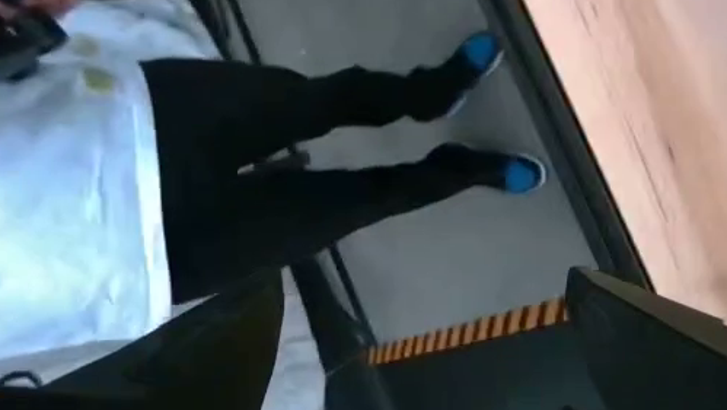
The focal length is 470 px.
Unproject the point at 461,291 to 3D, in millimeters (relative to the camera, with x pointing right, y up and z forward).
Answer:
(297, -259, 1413)

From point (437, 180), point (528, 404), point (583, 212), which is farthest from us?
point (528, 404)

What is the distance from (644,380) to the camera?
77 millimetres

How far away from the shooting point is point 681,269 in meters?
0.204

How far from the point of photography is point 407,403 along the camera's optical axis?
1767 millimetres

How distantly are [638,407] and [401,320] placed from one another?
1.626 m

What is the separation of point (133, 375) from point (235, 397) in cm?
2.4

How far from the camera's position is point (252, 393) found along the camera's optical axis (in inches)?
3.49

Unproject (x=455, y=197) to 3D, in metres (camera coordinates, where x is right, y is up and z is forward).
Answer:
(0.263, 0.021, 1.332)

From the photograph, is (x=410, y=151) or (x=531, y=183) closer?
(x=531, y=183)

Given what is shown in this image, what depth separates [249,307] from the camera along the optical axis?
0.086m

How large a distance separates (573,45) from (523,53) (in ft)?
0.084

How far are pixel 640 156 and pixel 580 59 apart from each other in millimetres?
53

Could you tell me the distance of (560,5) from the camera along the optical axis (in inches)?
8.50

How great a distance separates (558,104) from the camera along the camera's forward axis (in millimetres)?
228

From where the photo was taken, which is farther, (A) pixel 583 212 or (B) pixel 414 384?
(B) pixel 414 384

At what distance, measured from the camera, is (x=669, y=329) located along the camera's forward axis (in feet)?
0.234

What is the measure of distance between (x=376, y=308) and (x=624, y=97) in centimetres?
159.2

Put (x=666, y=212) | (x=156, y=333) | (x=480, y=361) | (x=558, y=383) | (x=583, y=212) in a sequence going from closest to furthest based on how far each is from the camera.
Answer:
(x=156, y=333)
(x=666, y=212)
(x=583, y=212)
(x=558, y=383)
(x=480, y=361)

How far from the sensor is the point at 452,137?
1.219 metres

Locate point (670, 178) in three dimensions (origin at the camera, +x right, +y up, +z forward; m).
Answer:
(0.134, 0.011, 0.198)

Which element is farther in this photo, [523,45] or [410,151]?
[410,151]

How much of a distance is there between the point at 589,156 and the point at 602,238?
0.041 m
